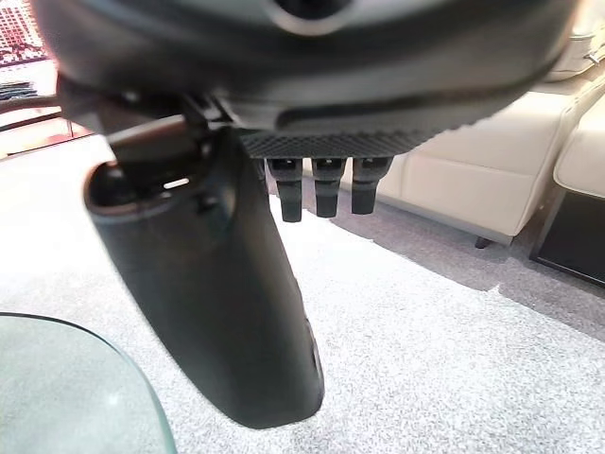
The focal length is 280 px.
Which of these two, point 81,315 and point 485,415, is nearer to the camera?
point 485,415

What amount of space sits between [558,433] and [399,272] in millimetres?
406

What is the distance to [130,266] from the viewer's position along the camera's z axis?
0.062 meters

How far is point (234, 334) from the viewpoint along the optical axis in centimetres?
7.6

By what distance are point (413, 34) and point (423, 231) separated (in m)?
0.906

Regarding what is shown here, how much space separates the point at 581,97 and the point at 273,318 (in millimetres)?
751

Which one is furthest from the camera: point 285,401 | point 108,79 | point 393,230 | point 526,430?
point 393,230

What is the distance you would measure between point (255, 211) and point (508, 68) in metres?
0.056

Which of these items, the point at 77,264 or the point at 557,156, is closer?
the point at 557,156

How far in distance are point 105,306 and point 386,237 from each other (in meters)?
0.839

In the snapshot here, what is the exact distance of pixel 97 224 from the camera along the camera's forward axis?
0.058 metres

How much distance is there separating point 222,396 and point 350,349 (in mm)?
550

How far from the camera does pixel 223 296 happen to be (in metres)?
0.071

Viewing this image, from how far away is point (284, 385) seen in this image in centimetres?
8.8

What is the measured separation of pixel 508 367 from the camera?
1.676 ft

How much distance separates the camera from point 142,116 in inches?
2.10

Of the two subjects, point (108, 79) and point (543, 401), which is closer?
point (108, 79)

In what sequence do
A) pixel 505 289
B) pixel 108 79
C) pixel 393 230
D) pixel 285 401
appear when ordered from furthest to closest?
pixel 393 230, pixel 505 289, pixel 285 401, pixel 108 79

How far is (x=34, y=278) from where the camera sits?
1012mm

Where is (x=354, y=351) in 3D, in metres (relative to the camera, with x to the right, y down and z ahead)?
(0.107, 0.237, 0.580)

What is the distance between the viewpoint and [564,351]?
1.691 feet

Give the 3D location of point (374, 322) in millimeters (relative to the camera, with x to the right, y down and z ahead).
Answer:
(163, 194, 634)

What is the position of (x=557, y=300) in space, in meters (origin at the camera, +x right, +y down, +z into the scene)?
(0.547, 0.142, 0.611)
